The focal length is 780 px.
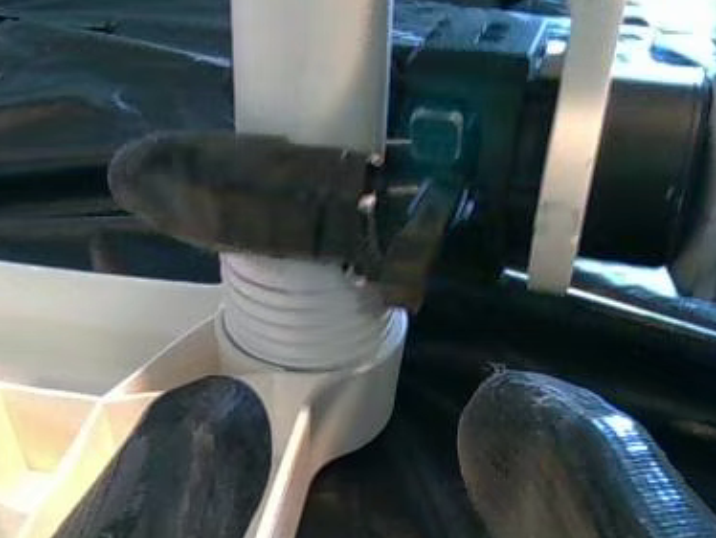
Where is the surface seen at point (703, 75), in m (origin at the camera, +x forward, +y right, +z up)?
(0.163, 0.069, 0.038)

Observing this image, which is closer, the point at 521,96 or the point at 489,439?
the point at 489,439

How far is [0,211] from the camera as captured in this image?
28.9 centimetres

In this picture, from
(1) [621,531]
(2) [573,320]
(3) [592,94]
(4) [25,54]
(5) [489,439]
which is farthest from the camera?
(4) [25,54]

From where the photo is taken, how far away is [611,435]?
75mm

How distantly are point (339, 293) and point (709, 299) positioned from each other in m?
0.077

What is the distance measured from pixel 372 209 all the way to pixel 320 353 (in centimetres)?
4.3

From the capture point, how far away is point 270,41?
15.1 cm

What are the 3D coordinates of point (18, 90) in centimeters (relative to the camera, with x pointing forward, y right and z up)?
(37.1, -16.5, 8.6)

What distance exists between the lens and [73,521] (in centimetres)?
6.7

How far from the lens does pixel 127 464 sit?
72 millimetres

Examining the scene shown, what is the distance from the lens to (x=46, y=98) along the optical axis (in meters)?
0.358

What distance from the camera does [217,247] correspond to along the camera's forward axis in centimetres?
16.3

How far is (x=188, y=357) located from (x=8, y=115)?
0.718 feet

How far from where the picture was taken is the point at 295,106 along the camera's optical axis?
0.155 meters

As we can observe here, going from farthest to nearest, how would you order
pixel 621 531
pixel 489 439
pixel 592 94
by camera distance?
pixel 592 94, pixel 489 439, pixel 621 531

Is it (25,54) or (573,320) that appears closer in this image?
(573,320)

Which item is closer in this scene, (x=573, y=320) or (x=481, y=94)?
(x=481, y=94)

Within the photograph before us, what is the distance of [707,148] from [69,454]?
0.139 meters

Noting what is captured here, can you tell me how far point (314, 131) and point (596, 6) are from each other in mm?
55

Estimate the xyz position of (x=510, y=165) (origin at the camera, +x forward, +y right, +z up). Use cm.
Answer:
(15.5, 2.9, 2.0)

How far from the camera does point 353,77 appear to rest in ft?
0.503

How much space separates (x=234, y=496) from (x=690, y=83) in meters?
0.126
